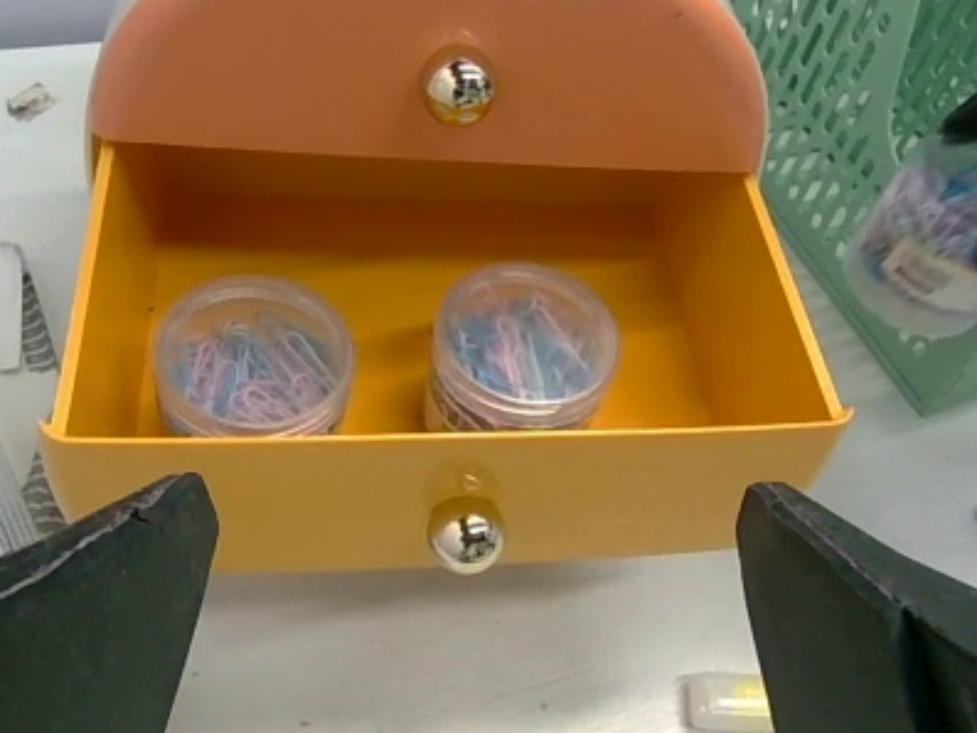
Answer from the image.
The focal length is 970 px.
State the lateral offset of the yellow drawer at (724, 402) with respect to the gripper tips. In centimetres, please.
right 8.4 cm
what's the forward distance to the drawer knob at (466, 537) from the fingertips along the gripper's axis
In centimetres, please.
roughly 6.1 cm
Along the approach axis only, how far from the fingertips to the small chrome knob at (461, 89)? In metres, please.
roughly 0.160 m
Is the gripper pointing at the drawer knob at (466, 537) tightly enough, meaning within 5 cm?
no
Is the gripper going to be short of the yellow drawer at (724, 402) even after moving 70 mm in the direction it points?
yes
